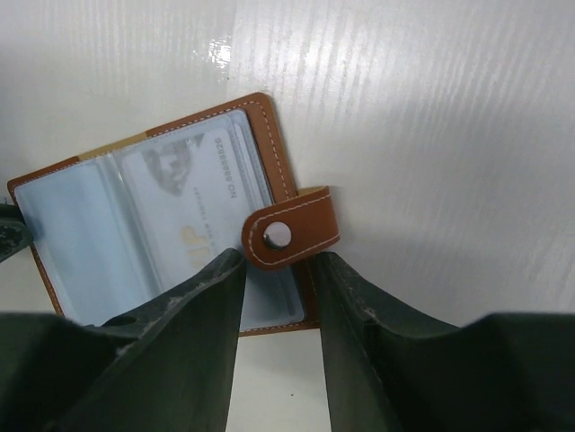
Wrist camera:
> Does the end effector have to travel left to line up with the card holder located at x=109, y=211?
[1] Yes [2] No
1
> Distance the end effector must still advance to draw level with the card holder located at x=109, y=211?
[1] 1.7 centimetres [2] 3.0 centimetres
2
